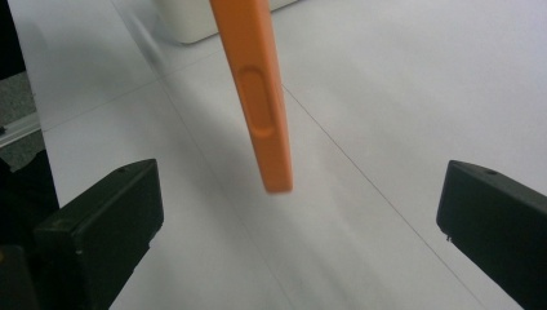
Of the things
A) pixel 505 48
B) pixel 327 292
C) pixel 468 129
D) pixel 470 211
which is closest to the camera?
pixel 470 211

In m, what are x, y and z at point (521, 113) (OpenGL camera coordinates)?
(0.200, 0.034, -0.224)

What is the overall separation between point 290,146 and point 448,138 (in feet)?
0.400

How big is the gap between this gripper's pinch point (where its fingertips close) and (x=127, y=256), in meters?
0.065

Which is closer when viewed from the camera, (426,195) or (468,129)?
(426,195)

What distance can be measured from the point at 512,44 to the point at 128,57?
373 mm

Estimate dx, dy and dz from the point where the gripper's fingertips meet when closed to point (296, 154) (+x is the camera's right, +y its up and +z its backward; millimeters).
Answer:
(9, 7, -104)

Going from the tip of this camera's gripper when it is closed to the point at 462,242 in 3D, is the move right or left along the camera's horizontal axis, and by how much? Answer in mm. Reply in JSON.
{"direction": "right", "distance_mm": 48}

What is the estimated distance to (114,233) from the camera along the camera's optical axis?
0.066 m

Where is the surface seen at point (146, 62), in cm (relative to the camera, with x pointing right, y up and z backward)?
(-12.6, 9.1, -27.8)

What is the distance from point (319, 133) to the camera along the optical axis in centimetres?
22.5

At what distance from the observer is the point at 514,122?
221mm

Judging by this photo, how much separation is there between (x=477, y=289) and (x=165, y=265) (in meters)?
0.191

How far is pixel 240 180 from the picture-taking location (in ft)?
0.684

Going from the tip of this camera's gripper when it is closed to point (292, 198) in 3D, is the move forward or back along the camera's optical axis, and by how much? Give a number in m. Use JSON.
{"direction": "forward", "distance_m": 0.086}

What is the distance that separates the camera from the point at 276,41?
28.1 centimetres

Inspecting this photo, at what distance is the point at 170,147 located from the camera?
0.226 meters

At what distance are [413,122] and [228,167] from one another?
0.497ft

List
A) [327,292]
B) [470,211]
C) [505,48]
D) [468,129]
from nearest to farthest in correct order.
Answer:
[470,211] → [327,292] → [468,129] → [505,48]

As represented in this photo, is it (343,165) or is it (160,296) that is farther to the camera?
(343,165)

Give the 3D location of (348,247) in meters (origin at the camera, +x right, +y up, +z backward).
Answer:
(0.049, -0.060, -0.180)

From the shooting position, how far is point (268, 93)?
102 millimetres

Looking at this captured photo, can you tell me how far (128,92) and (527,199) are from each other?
28.2 cm

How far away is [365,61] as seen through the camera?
10.32 inches

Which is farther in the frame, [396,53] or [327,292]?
[396,53]

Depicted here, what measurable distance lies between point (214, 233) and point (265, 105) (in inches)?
4.63

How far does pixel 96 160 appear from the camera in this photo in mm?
224
